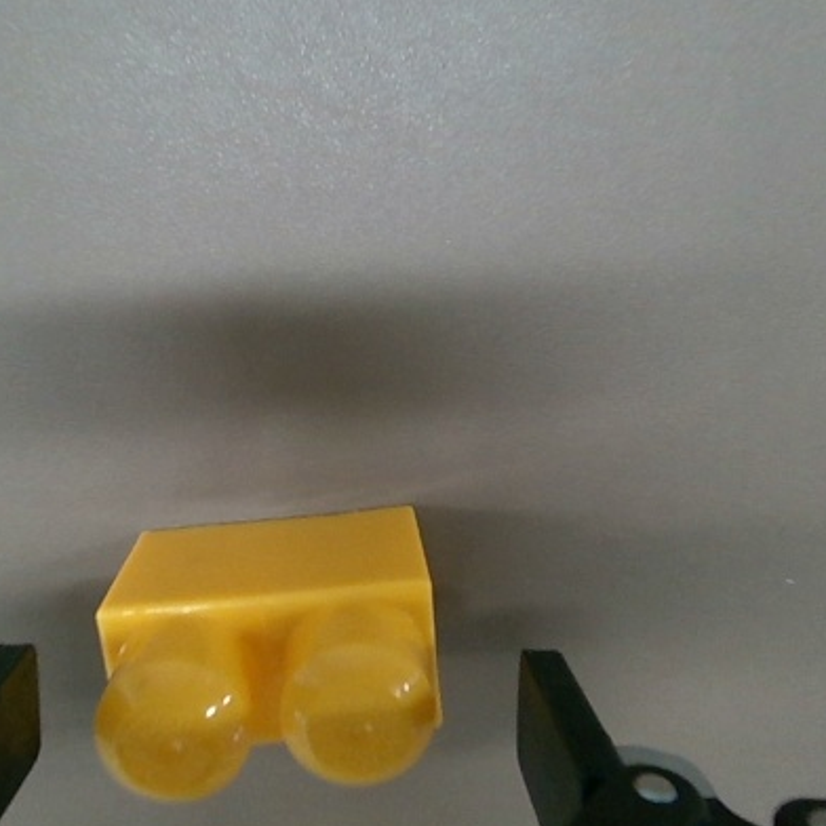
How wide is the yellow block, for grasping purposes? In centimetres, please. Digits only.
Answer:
5.8
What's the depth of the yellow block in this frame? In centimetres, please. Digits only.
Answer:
15.0
